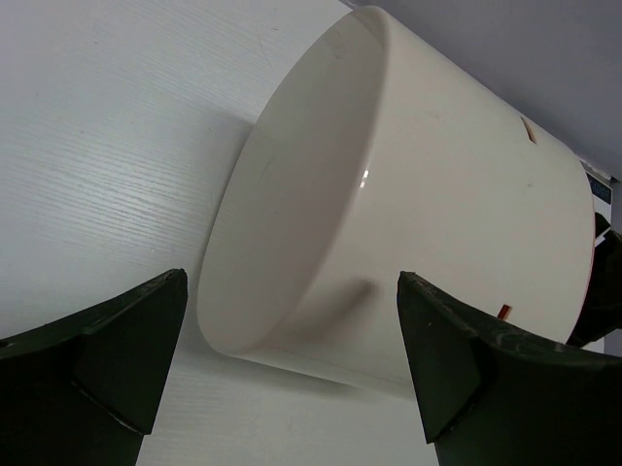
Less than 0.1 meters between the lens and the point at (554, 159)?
Nope.

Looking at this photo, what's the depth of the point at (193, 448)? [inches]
Approximately 13.7 inches.

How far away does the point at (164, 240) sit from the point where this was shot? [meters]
Approximately 0.349 meters.

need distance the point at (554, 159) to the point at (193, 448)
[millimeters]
Approximately 369 millimeters.

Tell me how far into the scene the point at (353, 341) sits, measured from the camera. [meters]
Approximately 0.176 meters.

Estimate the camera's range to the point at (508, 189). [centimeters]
Approximately 19.1 centimeters.

